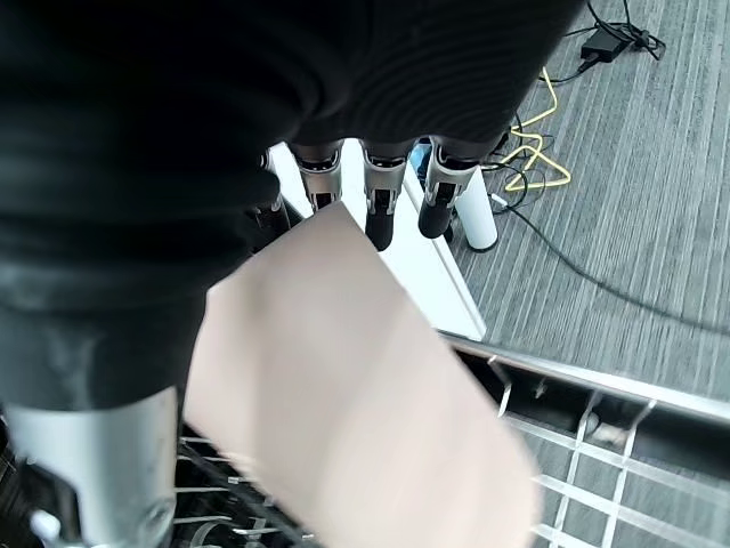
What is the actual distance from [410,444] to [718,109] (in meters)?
1.166

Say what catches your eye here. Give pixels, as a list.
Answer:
- cup (354, 376)

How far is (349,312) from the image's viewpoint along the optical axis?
0.106 metres

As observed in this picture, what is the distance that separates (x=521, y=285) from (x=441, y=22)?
84.6 centimetres

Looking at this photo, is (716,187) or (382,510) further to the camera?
(716,187)

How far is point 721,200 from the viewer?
0.725 metres

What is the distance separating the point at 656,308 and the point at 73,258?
2.957 ft

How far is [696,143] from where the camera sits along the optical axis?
78.5 cm

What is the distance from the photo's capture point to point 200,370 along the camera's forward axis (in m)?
0.092

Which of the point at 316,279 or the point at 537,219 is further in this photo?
the point at 537,219

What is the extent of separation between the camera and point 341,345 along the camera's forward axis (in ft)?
0.347

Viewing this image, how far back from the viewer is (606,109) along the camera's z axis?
88.3 cm

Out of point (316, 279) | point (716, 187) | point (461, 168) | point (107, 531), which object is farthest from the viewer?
point (716, 187)

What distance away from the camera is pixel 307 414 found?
10.1 centimetres

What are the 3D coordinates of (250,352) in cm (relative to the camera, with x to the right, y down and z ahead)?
(-2.6, 1.6, 9.5)

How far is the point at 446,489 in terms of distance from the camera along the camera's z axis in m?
0.119

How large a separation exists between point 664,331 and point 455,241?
1.454 ft

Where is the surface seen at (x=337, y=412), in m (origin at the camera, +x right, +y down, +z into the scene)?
(-0.003, 0.035, 0.104)
